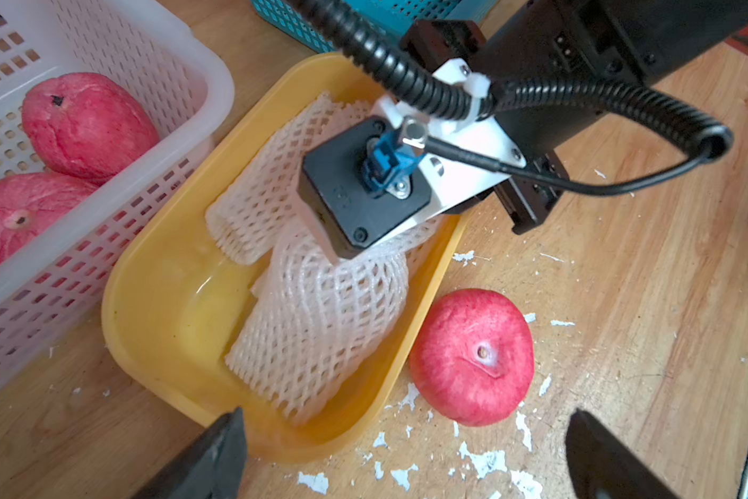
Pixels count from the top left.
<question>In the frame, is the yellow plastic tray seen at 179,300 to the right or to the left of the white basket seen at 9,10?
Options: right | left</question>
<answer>right</answer>
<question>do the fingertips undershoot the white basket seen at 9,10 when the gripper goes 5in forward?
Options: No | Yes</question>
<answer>Yes</answer>
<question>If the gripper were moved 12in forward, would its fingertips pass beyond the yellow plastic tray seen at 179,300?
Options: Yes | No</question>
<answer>Yes</answer>
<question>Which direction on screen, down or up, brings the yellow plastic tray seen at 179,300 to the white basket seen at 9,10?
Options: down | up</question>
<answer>up</answer>
